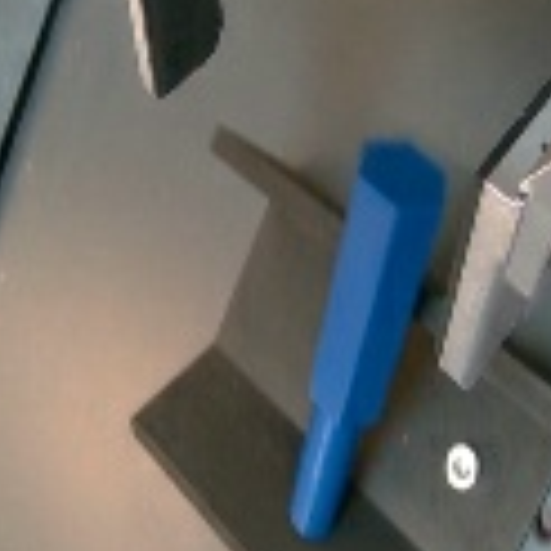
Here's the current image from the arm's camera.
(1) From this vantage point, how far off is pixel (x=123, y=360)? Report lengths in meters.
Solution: 0.297 meters
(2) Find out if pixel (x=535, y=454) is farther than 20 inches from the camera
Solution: nope
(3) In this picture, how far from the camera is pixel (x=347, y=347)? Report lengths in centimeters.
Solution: 17.3 centimeters
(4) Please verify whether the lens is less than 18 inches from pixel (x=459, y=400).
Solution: yep
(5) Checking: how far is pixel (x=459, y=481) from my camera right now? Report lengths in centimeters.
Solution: 20.7 centimeters
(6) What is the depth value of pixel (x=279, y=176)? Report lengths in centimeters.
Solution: 20.7 centimeters
